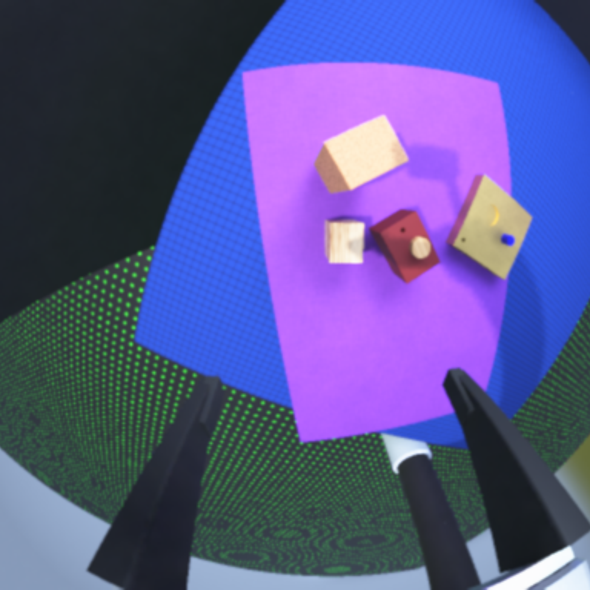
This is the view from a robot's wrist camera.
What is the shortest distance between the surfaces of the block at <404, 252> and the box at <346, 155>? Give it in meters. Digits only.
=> 0.06
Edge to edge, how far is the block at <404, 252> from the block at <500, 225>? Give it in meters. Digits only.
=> 0.04
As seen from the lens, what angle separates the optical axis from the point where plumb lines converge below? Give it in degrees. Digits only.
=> 20
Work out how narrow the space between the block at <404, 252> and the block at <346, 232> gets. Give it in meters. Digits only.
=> 0.02
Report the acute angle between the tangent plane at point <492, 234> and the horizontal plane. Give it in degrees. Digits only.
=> 1
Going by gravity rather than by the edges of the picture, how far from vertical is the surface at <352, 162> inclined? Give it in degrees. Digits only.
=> 90
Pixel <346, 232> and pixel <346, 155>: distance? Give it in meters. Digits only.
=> 0.11
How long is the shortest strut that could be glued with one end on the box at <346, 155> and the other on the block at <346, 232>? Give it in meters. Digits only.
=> 0.03
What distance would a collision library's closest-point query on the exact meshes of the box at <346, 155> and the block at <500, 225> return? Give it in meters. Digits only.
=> 0.14
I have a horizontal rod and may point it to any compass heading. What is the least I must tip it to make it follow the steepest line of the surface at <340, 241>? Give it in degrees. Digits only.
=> 0
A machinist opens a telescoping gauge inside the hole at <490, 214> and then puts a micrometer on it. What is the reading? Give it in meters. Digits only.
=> 0.03
